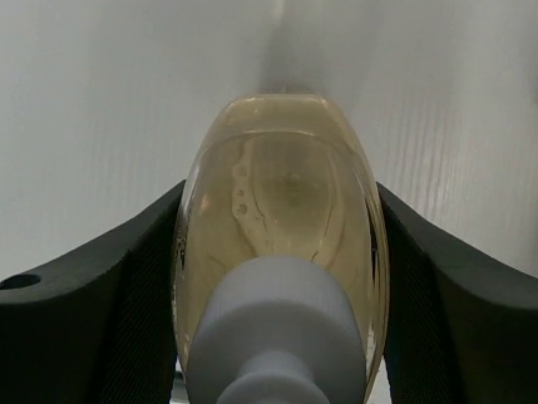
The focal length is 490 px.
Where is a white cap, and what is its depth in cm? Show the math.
Pixel: (277, 358)
Opposite edges: (192, 343), (361, 343)
Span in the image = 361 - 192 = 169 px
Actual span ≈ 3.2 cm
Distance = focal length × actual span / span in the image = 490 × 3.2 / 169 = 9.3 cm
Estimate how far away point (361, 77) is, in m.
0.274
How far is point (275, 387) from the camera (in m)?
0.082
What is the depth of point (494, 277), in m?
0.078
